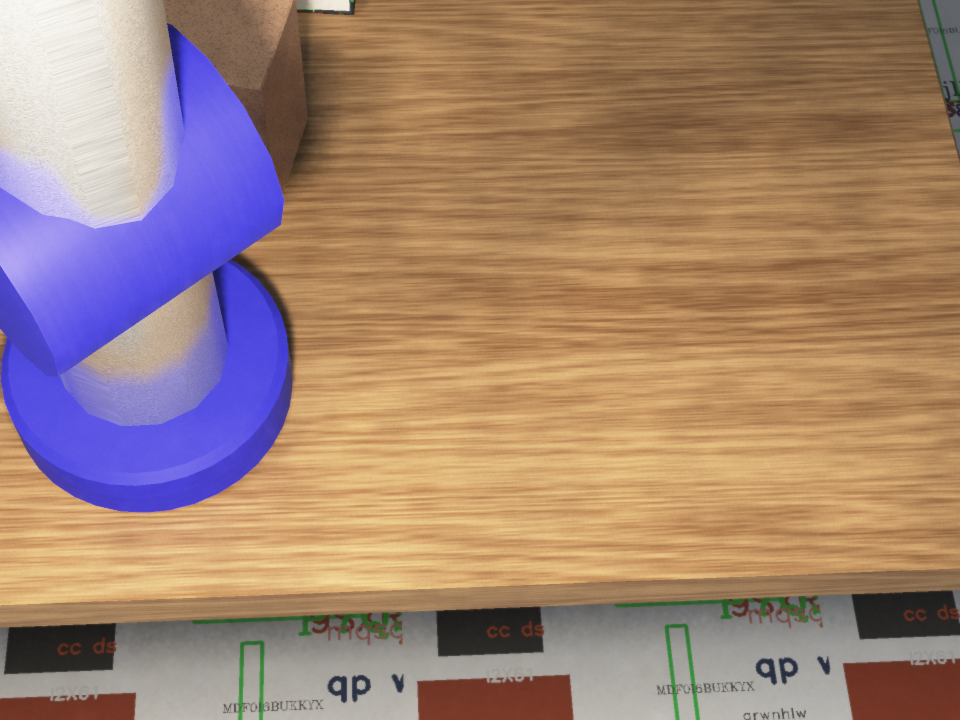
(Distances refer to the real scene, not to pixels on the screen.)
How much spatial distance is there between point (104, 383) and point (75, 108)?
0.589 ft

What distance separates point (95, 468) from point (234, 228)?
14.3cm

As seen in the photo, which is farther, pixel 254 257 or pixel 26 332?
pixel 254 257

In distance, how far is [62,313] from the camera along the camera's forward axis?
0.541m

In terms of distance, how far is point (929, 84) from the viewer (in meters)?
0.823

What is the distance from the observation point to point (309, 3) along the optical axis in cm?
83.2

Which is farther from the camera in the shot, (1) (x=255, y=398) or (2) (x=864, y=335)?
(2) (x=864, y=335)

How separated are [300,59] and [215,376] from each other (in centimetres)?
17.7

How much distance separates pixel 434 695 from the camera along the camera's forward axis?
1286 mm

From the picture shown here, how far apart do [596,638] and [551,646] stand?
0.128 ft

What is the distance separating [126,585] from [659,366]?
0.262m

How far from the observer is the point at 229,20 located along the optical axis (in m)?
0.711

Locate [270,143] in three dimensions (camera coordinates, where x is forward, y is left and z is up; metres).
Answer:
(0.727, 0.098, 0.101)

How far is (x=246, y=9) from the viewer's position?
0.714m

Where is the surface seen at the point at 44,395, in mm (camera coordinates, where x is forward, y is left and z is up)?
(673, 189, -15)

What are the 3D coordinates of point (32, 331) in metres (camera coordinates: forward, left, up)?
(0.552, 0.159, 0.010)

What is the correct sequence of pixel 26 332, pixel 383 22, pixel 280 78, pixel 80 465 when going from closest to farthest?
pixel 26 332, pixel 80 465, pixel 280 78, pixel 383 22

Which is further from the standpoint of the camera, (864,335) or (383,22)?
(383,22)

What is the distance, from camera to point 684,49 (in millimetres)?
831

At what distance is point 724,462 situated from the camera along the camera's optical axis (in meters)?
0.706

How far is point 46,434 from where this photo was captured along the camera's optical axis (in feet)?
2.175

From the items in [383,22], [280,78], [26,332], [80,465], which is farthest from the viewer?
[383,22]

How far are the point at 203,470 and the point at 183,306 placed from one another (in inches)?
3.33
